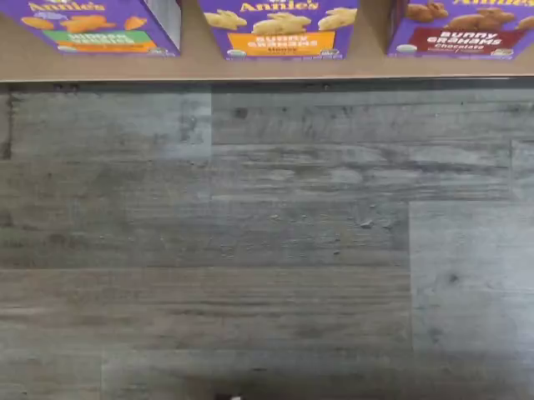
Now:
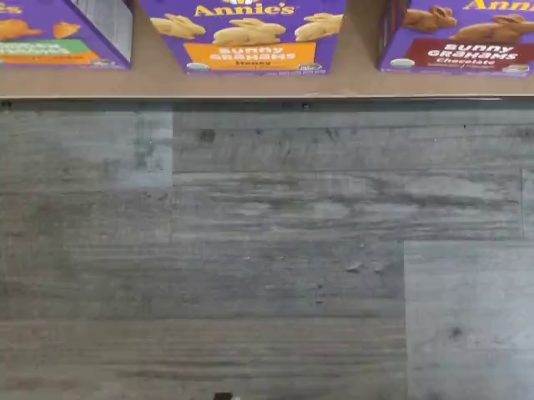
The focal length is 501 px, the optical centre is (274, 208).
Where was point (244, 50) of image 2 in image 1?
[276, 38]
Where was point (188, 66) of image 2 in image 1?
[228, 52]
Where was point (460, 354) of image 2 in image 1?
[456, 297]
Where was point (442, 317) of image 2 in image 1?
[441, 266]
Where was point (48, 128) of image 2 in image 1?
[107, 107]
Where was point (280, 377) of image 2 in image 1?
[303, 315]
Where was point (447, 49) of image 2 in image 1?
[443, 36]
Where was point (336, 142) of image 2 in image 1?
[351, 118]
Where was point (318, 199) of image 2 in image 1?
[335, 166]
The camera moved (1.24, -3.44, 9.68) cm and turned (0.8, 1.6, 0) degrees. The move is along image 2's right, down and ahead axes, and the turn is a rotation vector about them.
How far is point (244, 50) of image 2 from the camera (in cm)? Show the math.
Match in image 1: (276, 38)
Lens distortion: small
With the camera's turn undone = (276, 38) rotated by (-0.8, -1.6, 0) degrees = (262, 46)
Shift in x = 262 − 244 = 18 px
Pixels from centre = 262 − 274 = -12 px
Depth = (focal length × move right − pixels from centre × move ahead) ÷ shift = (501 × 1.24 − (-12) × 9.68) ÷ 18 = (621.24 − (-116.16)) ÷ 18 = 737.4 ÷ 18 = 41.0 cm
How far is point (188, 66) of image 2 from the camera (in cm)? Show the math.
Match in image 1: (228, 52)
Lens distortion: small
With the camera's turn undone = (228, 52) rotated by (-0.8, -1.6, 0) degrees = (214, 59)
Shift in x = 214 − 188 = 26 px
Pixels from centre = 214 − 274 = -60 px
Depth = (focal length × move right − pixels from centre × move ahead) ÷ shift = (501 × 1.24 − (-60) × 9.68) ÷ 26 = (621.24 − (-580.8)) ÷ 26 = 1202.04 ÷ 26 = 46.2 cm
